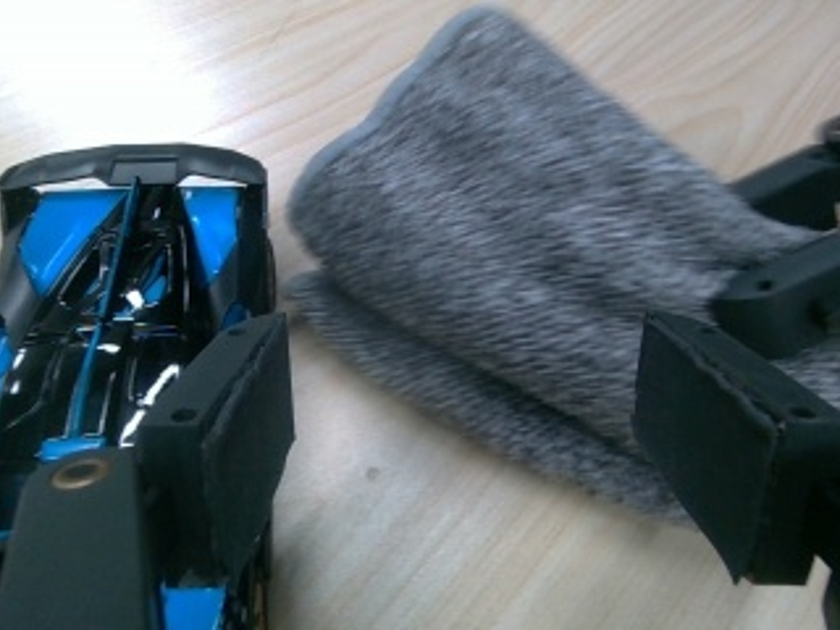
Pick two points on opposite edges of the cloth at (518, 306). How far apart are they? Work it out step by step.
Physical span ≈ 8.8 cm
Edge pixels: (440, 417), (645, 127)
Span in pixels = sqrt((645 - 440)^2 + (417 - 127)^2) = 355 px
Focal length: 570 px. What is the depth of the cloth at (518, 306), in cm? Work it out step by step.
Depth = focal length * physical span / span in pixels = 570 * 8.8 / 355 = 14.1 cm
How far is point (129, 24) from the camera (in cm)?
24.7
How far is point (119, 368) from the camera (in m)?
0.123
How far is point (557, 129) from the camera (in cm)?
13.9
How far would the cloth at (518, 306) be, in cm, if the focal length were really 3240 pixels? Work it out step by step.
Depth = focal length * physical span / span in pixels = 3240 * 8.8 / 355 = 80.3 cm
